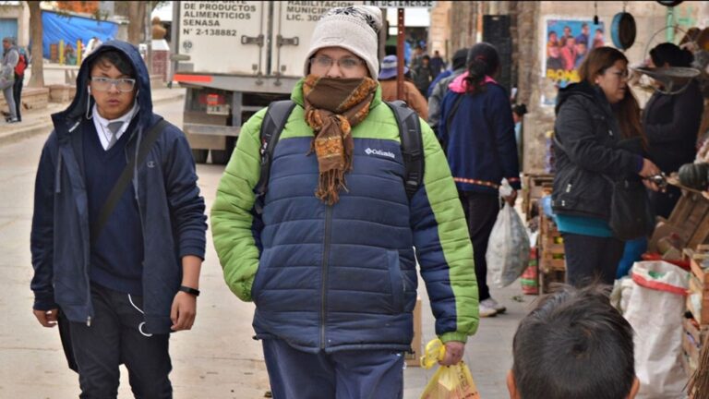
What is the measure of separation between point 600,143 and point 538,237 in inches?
129

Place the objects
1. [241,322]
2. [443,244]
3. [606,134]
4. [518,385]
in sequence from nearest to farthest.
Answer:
[518,385] → [443,244] → [606,134] → [241,322]

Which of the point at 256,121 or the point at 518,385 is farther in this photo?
the point at 256,121

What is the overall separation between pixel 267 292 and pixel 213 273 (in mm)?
6388

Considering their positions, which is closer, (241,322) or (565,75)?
(241,322)

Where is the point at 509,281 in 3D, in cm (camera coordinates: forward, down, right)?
(887, 56, 106)

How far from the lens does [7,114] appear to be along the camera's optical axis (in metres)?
25.5

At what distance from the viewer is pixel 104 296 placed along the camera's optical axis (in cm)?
445

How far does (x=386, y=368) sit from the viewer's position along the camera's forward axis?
13.0ft

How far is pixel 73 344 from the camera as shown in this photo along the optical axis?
4.50m

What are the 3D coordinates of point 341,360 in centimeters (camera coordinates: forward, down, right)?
(394, 49, -4)

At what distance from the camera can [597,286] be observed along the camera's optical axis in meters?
2.92

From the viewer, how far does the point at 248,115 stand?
1998 centimetres

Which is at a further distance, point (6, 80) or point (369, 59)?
point (6, 80)

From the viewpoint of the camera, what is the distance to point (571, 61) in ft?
50.1

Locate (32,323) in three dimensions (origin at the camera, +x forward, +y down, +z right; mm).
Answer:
(8125, 778, -2017)

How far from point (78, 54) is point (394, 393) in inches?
2080

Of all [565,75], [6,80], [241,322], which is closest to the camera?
[241,322]

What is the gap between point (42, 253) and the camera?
4.51 metres

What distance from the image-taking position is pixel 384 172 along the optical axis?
396cm

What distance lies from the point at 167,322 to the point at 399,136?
106 cm

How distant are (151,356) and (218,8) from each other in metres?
15.2

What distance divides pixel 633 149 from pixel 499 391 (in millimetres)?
1468
